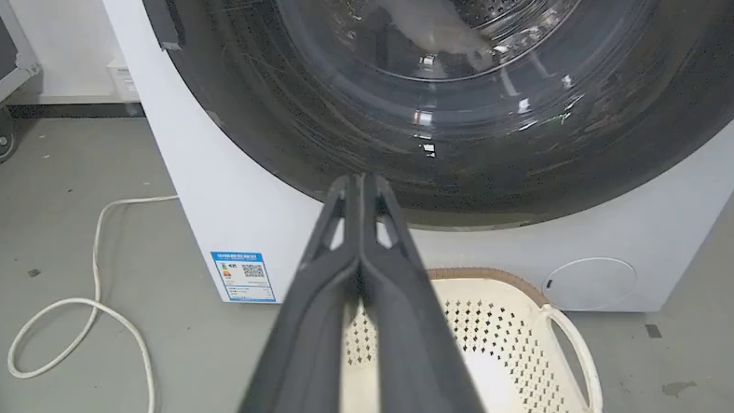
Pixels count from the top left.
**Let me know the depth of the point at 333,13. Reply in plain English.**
The point at 333,13 is at a depth of 15.6 inches.

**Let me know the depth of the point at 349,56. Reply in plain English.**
The point at 349,56 is at a depth of 16.6 inches.

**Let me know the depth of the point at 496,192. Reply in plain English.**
The point at 496,192 is at a depth of 17.0 inches.

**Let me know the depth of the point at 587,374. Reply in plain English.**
The point at 587,374 is at a depth of 16.9 inches.

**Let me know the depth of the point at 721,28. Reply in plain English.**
The point at 721,28 is at a depth of 12.0 inches.

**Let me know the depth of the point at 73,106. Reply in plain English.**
The point at 73,106 is at a depth of 45.1 inches.

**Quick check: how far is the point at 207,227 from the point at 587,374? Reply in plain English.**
Straight-line distance, the point at 207,227 to the point at 587,374: 17.3 inches.

